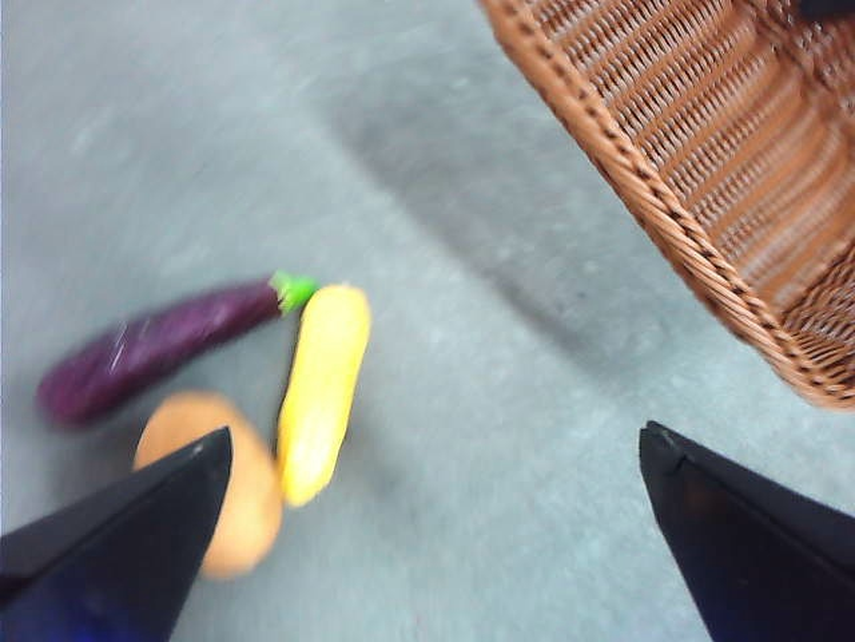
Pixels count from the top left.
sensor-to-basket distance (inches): 14
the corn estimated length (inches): 6
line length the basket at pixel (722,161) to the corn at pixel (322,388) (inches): 11
